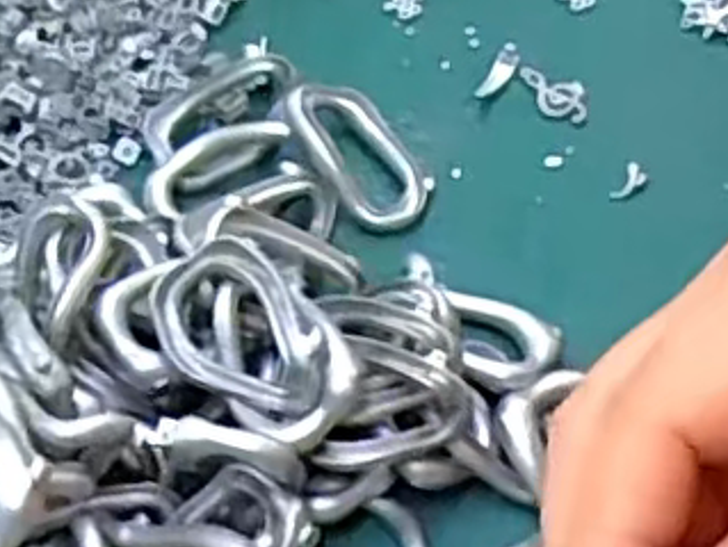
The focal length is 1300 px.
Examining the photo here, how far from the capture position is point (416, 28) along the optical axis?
384 mm

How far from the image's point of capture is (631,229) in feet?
1.10

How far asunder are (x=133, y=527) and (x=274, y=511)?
31 millimetres

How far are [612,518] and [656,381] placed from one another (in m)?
0.02

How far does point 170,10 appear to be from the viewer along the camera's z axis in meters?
0.40

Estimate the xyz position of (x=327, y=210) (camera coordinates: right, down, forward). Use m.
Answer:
(-0.010, -0.017, 0.345)

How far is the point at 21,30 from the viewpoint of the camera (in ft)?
1.26

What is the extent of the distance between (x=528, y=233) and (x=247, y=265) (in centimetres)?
8.0

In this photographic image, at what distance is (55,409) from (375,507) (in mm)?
75

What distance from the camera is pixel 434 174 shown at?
1.156 feet

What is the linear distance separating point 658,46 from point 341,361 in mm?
148

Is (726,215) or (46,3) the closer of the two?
(726,215)

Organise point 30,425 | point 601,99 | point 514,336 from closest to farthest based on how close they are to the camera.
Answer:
point 30,425 → point 514,336 → point 601,99

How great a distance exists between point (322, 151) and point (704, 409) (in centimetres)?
16.8

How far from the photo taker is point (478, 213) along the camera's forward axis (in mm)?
344

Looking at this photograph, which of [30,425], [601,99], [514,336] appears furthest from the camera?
[601,99]

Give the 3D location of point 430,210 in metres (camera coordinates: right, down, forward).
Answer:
(0.018, -0.017, 0.346)

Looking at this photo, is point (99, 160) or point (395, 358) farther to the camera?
point (99, 160)

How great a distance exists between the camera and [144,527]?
28.7 cm

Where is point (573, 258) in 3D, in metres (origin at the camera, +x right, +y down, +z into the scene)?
(0.054, -0.004, 0.331)

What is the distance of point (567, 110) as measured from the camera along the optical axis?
35.7cm

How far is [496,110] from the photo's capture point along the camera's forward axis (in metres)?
0.36

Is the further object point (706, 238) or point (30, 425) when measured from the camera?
point (706, 238)
